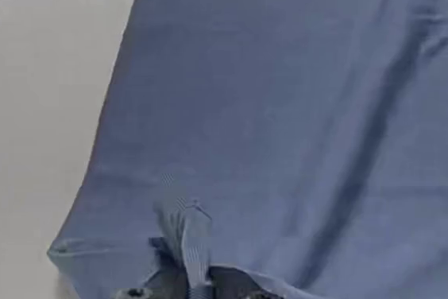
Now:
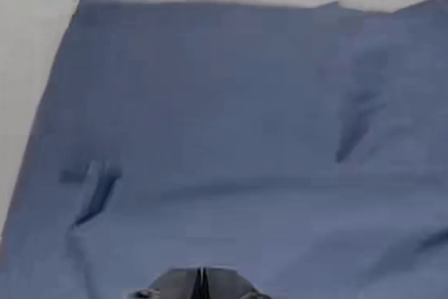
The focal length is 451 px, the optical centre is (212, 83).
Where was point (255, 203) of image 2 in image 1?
[339, 85]
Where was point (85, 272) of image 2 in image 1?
[190, 134]
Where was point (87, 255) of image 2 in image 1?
[191, 122]
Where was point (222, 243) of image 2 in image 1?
[314, 114]
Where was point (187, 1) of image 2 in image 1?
out of view
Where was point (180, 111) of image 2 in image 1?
[263, 18]
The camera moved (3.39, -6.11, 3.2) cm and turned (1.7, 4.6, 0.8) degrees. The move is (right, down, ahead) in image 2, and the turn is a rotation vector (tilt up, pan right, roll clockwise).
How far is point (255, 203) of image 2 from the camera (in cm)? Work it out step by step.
Same point in image 1: (339, 85)
Lens distortion: small
Without the rotation = (339, 85) rotated by (-1.7, -4.6, -0.8) degrees = (301, 97)
Shift in y = 97 - 203 = -106 px
Pixels from centre = 97 - 83 = 14 px
Depth = (focal length · move down - pixels from centre · move ahead) / shift = (451 · (-6.11) - 14 · 3.2) / (-106) = (-2755.61 - 44.8) / (-106) = -2800.41 / (-106) = 26.4 cm
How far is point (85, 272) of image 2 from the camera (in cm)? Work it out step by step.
Same point in image 1: (190, 134)
Lens distortion: too large to triangulate
Depth ≈ 21.4 cm
